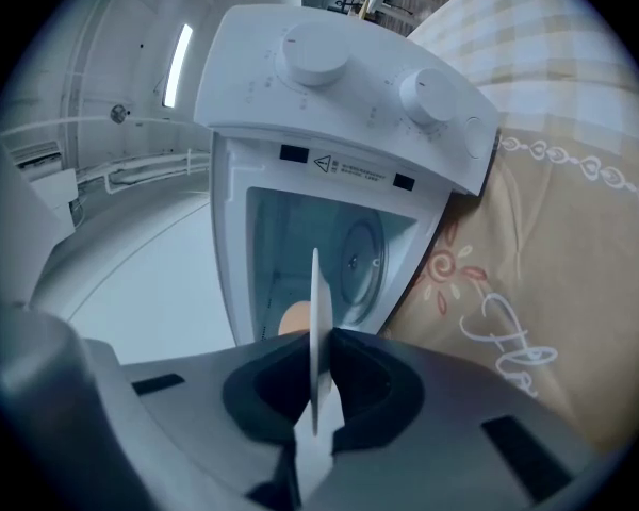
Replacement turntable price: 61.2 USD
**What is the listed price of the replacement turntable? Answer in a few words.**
61.2 USD

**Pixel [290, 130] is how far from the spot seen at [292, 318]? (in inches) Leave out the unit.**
5.6

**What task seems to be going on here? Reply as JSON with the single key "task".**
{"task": "putting an item into or taking it out of a microwave"}

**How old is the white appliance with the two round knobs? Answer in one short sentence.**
The photo can't show how old the appliance is.

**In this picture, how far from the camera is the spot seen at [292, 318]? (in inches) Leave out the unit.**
5.0

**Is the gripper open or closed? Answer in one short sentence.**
The gripper looks closed.

